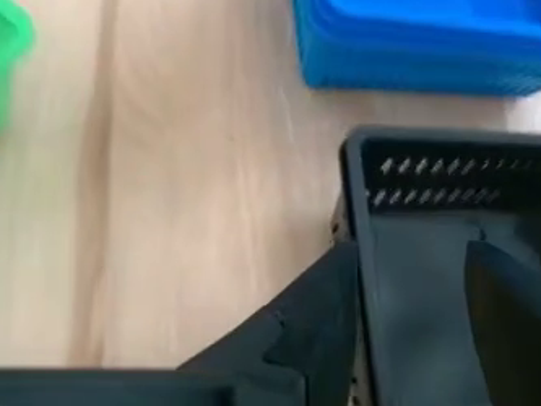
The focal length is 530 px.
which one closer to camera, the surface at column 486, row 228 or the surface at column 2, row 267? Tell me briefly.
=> The closer one is the surface at column 2, row 267.
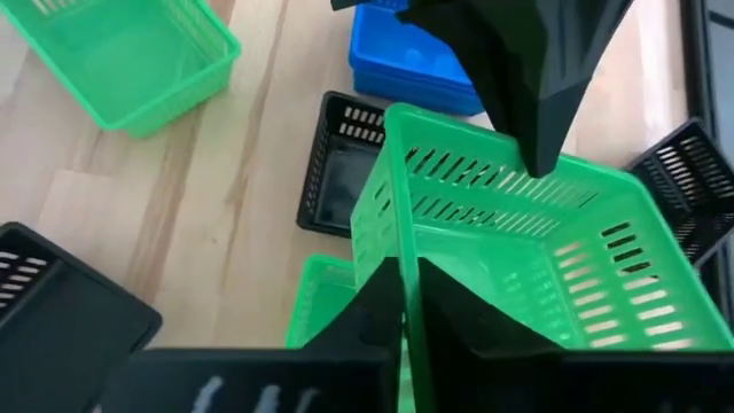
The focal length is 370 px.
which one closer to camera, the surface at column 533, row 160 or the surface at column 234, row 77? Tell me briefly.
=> The closer one is the surface at column 533, row 160.
